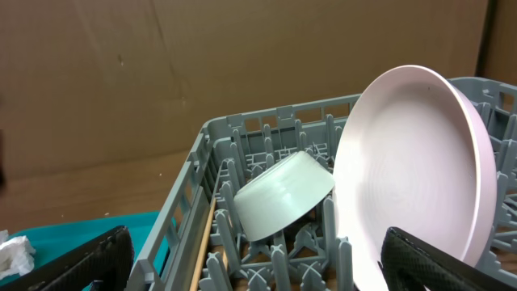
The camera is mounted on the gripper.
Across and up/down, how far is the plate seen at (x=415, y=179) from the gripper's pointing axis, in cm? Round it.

Right: 13 centimetres, down: 4 centimetres

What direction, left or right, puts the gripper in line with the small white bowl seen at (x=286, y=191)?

Right

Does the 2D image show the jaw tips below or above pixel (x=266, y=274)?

Above

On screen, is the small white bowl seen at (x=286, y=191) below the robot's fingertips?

No

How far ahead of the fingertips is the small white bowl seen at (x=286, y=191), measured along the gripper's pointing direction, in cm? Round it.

About 13 centimetres

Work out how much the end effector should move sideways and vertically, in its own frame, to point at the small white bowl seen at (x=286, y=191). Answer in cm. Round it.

Right: 3 centimetres, down: 7 centimetres

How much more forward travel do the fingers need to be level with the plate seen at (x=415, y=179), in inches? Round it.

About 4 inches

